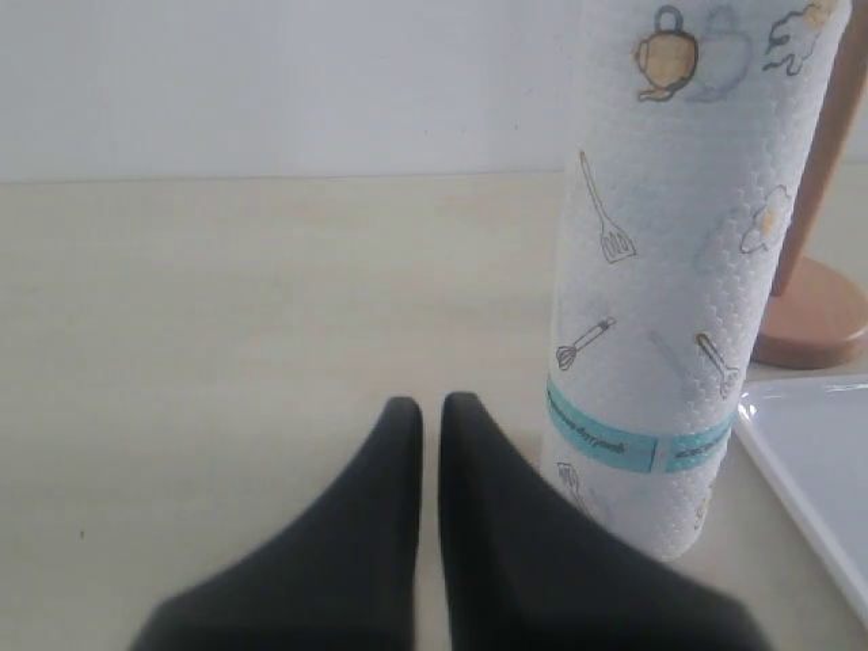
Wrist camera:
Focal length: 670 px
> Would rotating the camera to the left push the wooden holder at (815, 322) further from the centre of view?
yes
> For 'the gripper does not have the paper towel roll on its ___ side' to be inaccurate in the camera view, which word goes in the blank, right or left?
right
